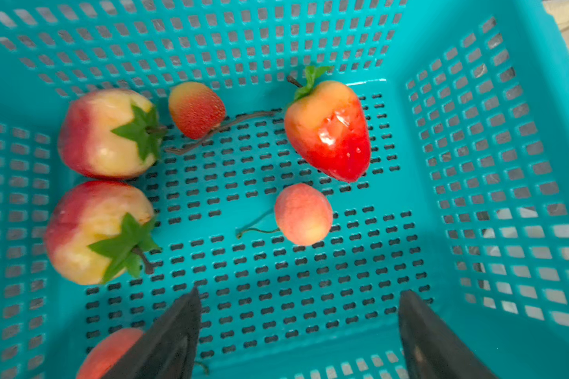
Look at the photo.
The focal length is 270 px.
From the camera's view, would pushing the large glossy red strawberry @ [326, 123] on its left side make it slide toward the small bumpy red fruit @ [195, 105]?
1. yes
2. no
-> 2
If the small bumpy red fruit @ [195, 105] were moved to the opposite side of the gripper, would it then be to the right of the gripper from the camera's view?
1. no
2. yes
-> 2
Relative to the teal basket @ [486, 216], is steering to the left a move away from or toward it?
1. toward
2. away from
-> 2
